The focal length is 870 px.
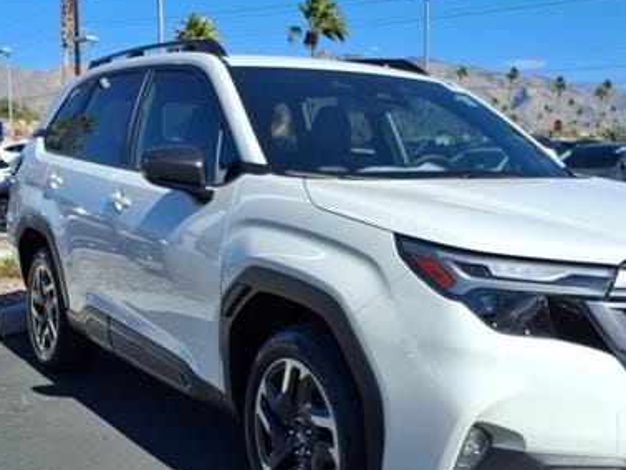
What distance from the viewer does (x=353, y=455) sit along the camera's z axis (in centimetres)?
285

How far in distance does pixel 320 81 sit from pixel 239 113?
0.56 metres

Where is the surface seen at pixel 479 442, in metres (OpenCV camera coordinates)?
(0.49, 0.61, 2.49)

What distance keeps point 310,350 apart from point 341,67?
1881mm

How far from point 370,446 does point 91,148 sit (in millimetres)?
3069

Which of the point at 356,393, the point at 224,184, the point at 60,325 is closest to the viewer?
the point at 356,393

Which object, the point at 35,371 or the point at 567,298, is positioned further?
the point at 35,371

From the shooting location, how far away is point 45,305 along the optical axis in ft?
19.0

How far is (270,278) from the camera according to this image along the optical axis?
3197 millimetres

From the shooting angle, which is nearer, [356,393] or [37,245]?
[356,393]

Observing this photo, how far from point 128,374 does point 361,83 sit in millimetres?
2649

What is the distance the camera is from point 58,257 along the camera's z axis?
5.38 metres

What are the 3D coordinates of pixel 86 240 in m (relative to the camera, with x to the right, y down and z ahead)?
(-1.23, 0.04, 4.92)

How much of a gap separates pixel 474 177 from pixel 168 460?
6.65 feet

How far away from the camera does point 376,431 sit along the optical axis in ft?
8.91

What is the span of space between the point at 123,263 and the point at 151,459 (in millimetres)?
976

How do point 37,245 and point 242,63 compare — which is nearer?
point 242,63

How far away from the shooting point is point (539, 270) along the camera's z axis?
2510 millimetres

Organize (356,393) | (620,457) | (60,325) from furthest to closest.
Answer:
(60,325) > (356,393) > (620,457)

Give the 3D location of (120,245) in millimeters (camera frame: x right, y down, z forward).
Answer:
(-959, 57, 4465)

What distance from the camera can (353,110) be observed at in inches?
158

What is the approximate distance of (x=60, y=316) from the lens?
18.1 feet

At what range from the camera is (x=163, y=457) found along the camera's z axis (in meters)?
4.32
